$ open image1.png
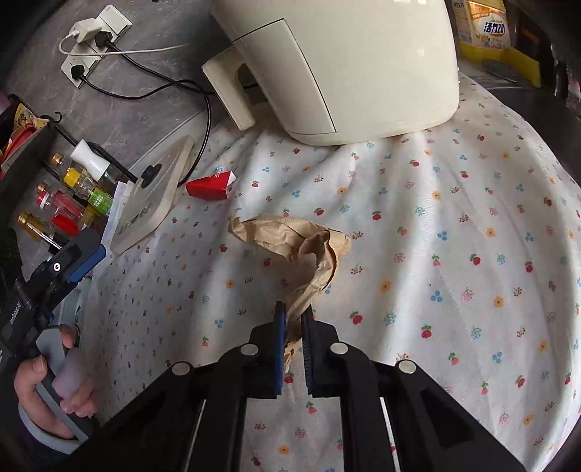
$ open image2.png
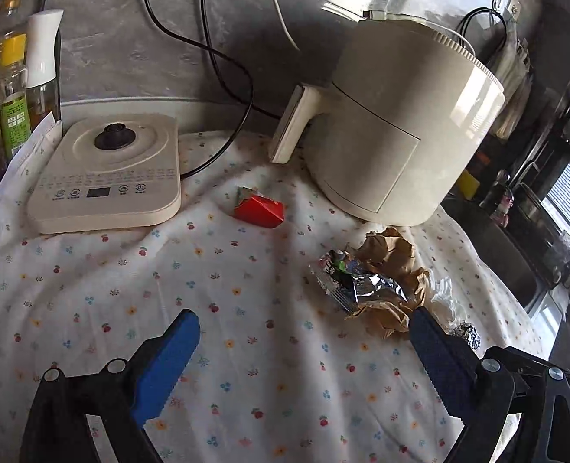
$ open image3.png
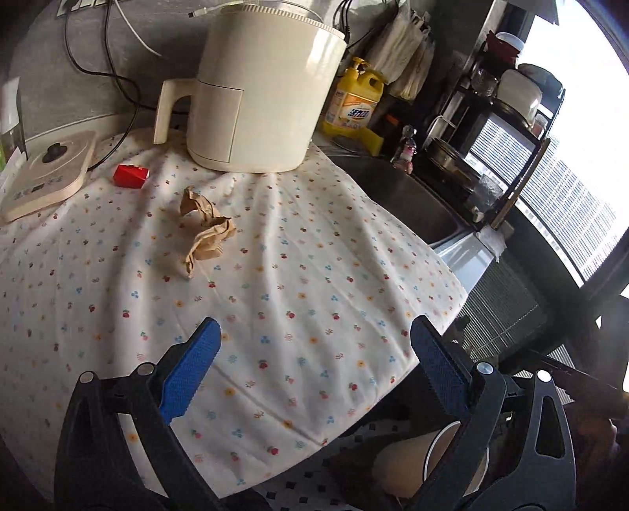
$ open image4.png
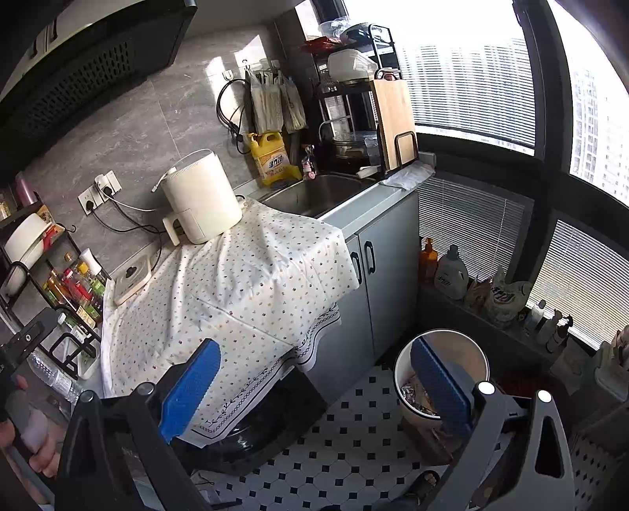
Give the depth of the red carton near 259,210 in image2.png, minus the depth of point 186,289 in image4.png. -307 mm
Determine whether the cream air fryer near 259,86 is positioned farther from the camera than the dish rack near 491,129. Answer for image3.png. No
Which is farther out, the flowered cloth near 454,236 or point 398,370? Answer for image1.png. The flowered cloth near 454,236
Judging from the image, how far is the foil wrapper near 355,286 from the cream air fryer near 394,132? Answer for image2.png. 165 mm
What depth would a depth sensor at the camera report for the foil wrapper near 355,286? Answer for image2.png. 213 mm
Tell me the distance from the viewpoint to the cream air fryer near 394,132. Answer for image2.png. 251 mm
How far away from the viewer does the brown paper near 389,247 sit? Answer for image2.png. 228 mm
